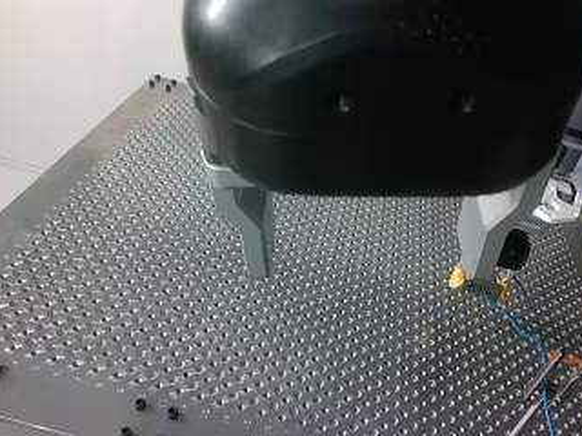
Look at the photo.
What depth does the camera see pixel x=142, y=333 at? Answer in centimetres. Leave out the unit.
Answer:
57.6
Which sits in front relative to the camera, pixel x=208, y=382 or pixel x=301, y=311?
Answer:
pixel x=208, y=382
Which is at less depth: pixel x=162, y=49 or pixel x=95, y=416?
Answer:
pixel x=95, y=416
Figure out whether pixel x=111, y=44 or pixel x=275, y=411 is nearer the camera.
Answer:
pixel x=275, y=411
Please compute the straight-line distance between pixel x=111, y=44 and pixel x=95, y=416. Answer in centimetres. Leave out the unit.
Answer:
136.6
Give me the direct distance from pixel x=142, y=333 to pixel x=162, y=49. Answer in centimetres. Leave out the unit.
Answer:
122.3
